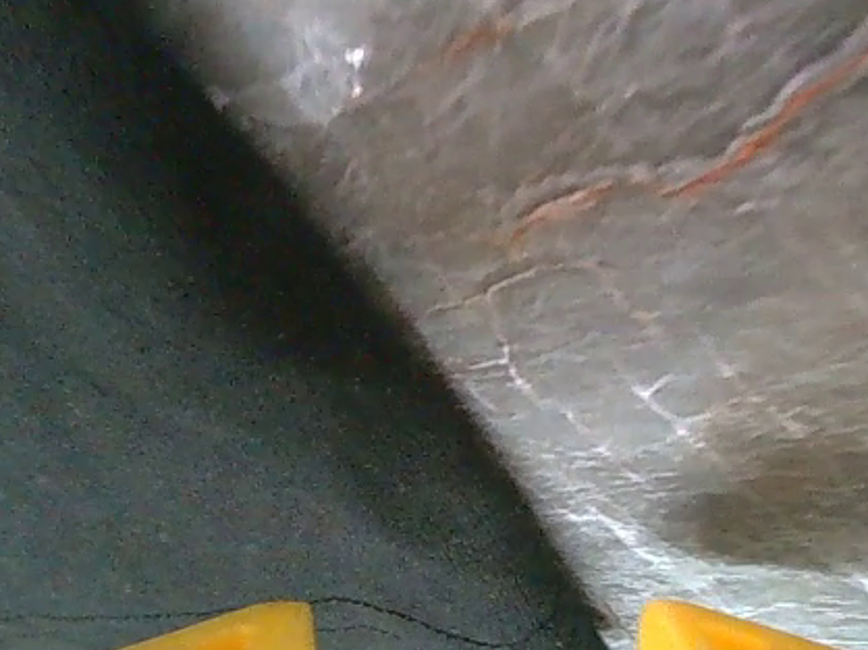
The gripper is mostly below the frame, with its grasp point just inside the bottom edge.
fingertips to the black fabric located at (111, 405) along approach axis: 2.2 centimeters
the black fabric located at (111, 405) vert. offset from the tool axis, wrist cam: up 1.7 centimeters
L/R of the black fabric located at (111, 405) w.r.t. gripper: left
